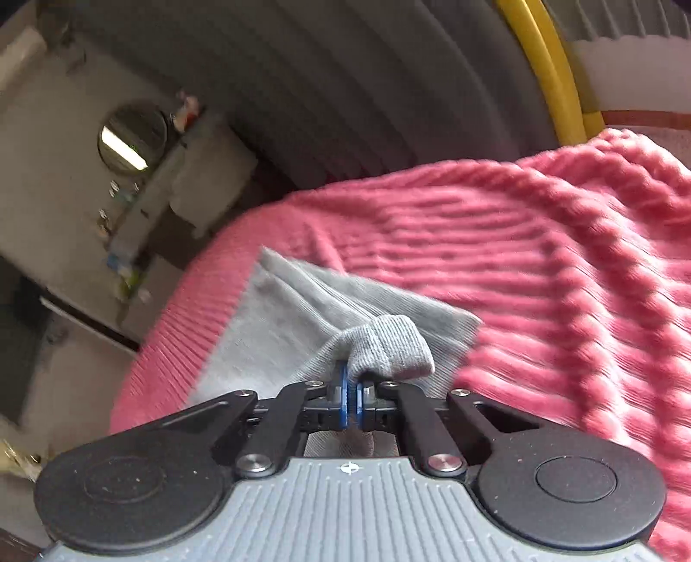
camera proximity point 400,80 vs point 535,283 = point 535,283
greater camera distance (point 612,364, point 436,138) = point 436,138
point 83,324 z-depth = 51.6 in
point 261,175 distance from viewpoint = 62.3 in
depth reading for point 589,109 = 21.7 in
